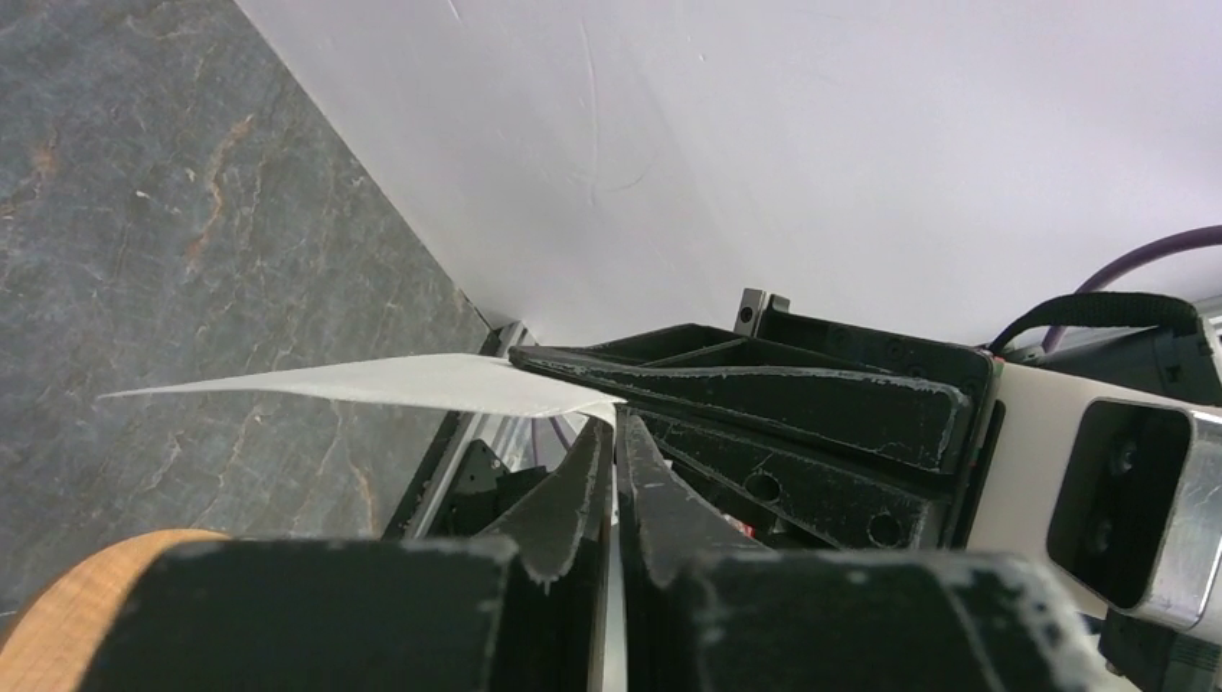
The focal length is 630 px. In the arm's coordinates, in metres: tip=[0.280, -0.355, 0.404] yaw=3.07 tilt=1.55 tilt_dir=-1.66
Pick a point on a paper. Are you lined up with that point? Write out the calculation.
Paper: pixel (528, 397)
Going straight down, the gripper lands at: (104, 593)
Offset right in the picture ~ -0.004 m
Offset up in the picture ~ 0.014 m
Picture right, in the arm's axes = (cos(yaw), sin(yaw)) = (cos(3.07), sin(3.07)) = (-0.997, 0.072)
Picture up, in the arm's axes = (-sin(yaw), cos(yaw)) = (-0.072, -0.997)
Move = offset right * picture right + offset up * picture up = -0.004 * (-0.997, 0.072) + 0.014 * (-0.072, -0.997) = (0.003, -0.014) m
Goal = tip + move = (0.280, -0.355) + (0.003, -0.014) = (0.283, -0.369) m
Length of the move = sqrt(0.003**2 + (-0.014)**2) = 0.014 m
Lined up (within 0.02 m)? 0.014 < 0.02, so yes
